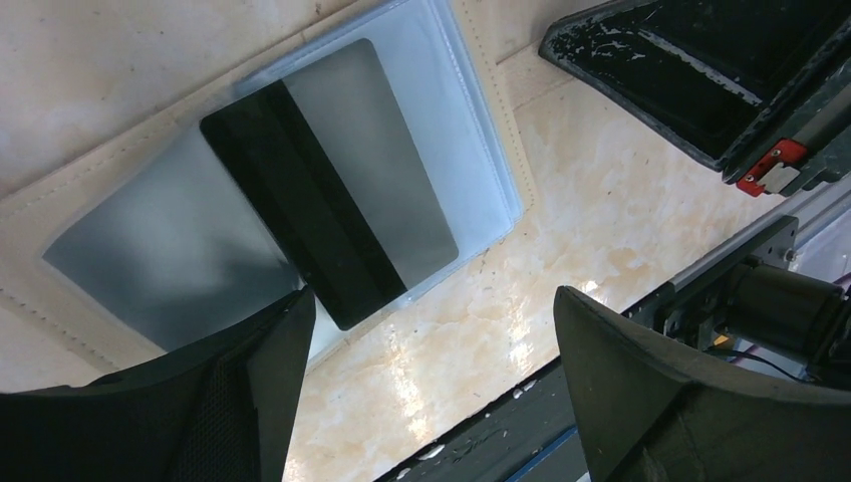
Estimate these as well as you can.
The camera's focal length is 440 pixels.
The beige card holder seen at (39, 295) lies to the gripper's left.
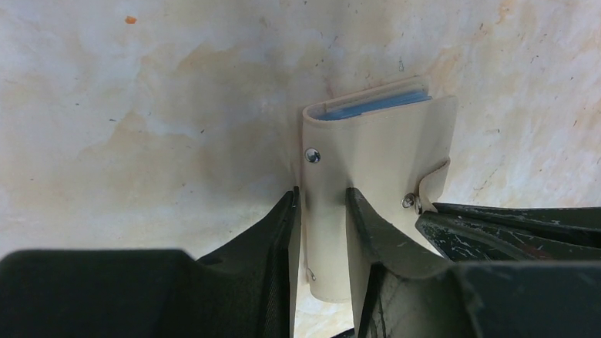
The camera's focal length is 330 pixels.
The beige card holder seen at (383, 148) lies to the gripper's right.
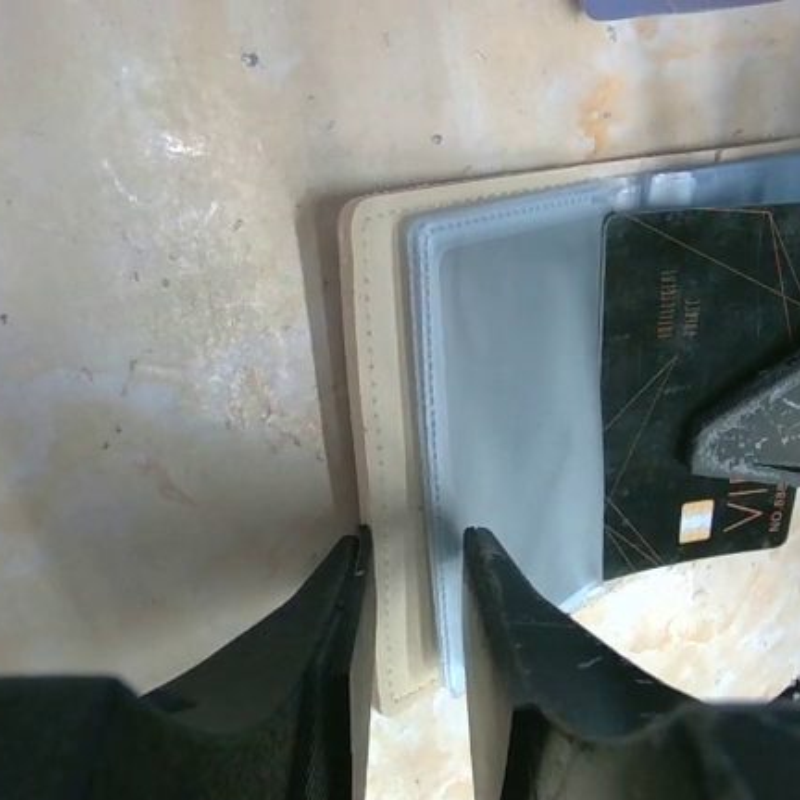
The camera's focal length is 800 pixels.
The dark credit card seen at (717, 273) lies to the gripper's right.
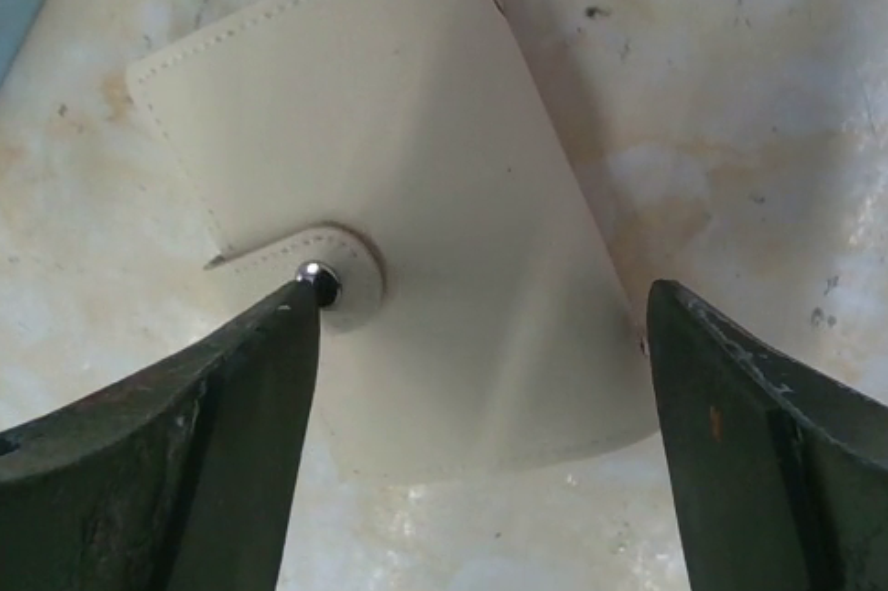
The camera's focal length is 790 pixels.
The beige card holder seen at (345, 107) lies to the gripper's left.
